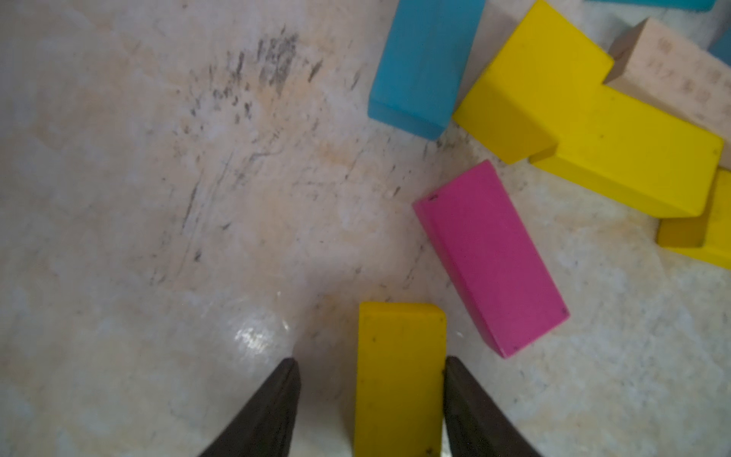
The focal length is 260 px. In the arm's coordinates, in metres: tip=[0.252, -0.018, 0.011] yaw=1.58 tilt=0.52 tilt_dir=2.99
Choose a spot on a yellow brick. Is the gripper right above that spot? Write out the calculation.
Yellow brick: pixel (399, 340)
Where the gripper would land: (369, 371)
Offset right in the image ≈ 0.008 m
Offset up in the image ≈ 0.014 m
Image right, in the arm's axes = (cos(yaw), sin(yaw)) = (cos(1.58), sin(1.58)) = (-0.009, 1.000)
Image up, in the arm's axes = (-sin(yaw), cos(yaw)) = (-1.000, -0.009)
Move = offset right * image right + offset up * image up = 0.008 * (-0.009, 1.000) + 0.014 * (-1.000, -0.009) = (-0.014, 0.008) m
Goal = tip + move = (0.252, -0.018) + (-0.014, 0.008) = (0.238, -0.010) m
Length of the move = sqrt((-0.014)^2 + 0.008^2) = 0.016 m
Lined up (within 0.02 m)? 0.016 < 0.02, so yes
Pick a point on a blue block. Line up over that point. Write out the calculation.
Blue block: pixel (423, 63)
Where the gripper would land: (369, 371)
Offset right in the image ≈ 0.018 m
Offset up in the image ≈ 0.102 m
Image right, in the arm's axes = (cos(yaw), sin(yaw)) = (cos(1.58), sin(1.58)) = (-0.009, 1.000)
Image up, in the arm's axes = (-sin(yaw), cos(yaw)) = (-1.000, -0.009)
Move = offset right * image right + offset up * image up = 0.018 * (-0.009, 1.000) + 0.102 * (-1.000, -0.009) = (-0.102, 0.017) m
Goal = tip + move = (0.252, -0.018) + (-0.102, 0.017) = (0.150, -0.001) m
Length of the move = sqrt((-0.102)^2 + 0.017^2) = 0.103 m
Lined up to begin with (within 0.02 m)? 0.103 >= 0.02, so no
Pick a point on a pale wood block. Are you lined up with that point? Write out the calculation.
Pale wood block: pixel (673, 74)
Where the gripper would land: (369, 371)
Offset right in the image ≈ 0.112 m
Offset up in the image ≈ 0.102 m
Image right, in the arm's axes = (cos(yaw), sin(yaw)) = (cos(1.58), sin(1.58)) = (-0.009, 1.000)
Image up, in the arm's axes = (-sin(yaw), cos(yaw)) = (-1.000, -0.009)
Move = offset right * image right + offset up * image up = 0.112 * (-0.009, 1.000) + 0.102 * (-1.000, -0.009) = (-0.103, 0.111) m
Goal = tip + move = (0.252, -0.018) + (-0.103, 0.111) = (0.149, 0.093) m
Length of the move = sqrt((-0.103)^2 + 0.111^2) = 0.151 m
Lined up (within 0.02 m)? 0.151 >= 0.02, so no
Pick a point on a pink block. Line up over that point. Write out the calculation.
Pink block: pixel (490, 257)
Where the gripper would land: (369, 371)
Offset right in the image ≈ 0.039 m
Offset up in the image ≈ 0.040 m
Image right, in the arm's axes = (cos(yaw), sin(yaw)) = (cos(1.58), sin(1.58)) = (-0.009, 1.000)
Image up, in the arm's axes = (-sin(yaw), cos(yaw)) = (-1.000, -0.009)
Move = offset right * image right + offset up * image up = 0.039 * (-0.009, 1.000) + 0.040 * (-1.000, -0.009) = (-0.040, 0.039) m
Goal = tip + move = (0.252, -0.018) + (-0.040, 0.039) = (0.212, 0.021) m
Length of the move = sqrt((-0.040)^2 + 0.039^2) = 0.056 m
Lined up to begin with (within 0.02 m)? 0.056 >= 0.02, so no
